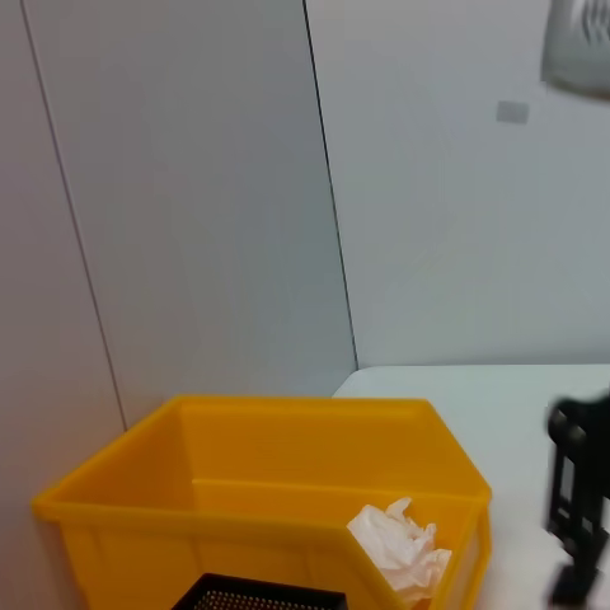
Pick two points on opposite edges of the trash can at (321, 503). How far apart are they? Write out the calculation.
Real span: about 25.4 cm
Opposite edges: (33, 503), (489, 503)
Span in the image = 489 - 33 = 456 px
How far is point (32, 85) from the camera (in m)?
0.43
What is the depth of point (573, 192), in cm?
78.3
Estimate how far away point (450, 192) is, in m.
0.81
